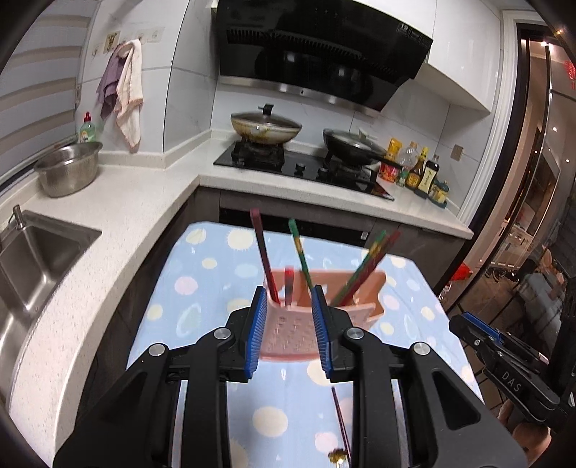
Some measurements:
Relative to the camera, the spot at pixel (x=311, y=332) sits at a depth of 10.5 in.
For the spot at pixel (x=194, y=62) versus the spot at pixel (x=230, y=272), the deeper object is the spot at pixel (x=194, y=62).
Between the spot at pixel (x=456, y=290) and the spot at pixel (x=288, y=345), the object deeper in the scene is the spot at pixel (x=456, y=290).
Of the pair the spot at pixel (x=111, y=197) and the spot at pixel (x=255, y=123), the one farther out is the spot at pixel (x=255, y=123).
